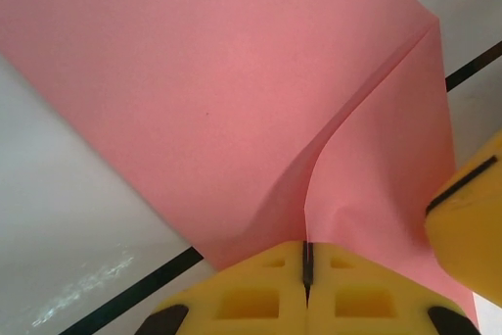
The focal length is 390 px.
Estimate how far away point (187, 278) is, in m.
0.089
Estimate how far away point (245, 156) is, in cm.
9.8
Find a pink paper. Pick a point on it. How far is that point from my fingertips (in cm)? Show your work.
Where the fingertips would meet: at (308, 262), depth ~ 9.4 cm
Pink paper: at (220, 36), depth ~ 10.2 cm
Forward = object depth - fingertip depth = 10.2 - 9.4 = 0.8 cm
Right of the fingertips ~ -2.3 cm
Down from the fingertips ~ -5.7 cm
Straight-line distance = sqrt(forward**2 + right**2 + down**2) = sqrt(0.8**2 + (-2.3)**2 + (-5.7)**2) = 6.2 cm
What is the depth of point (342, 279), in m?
0.073
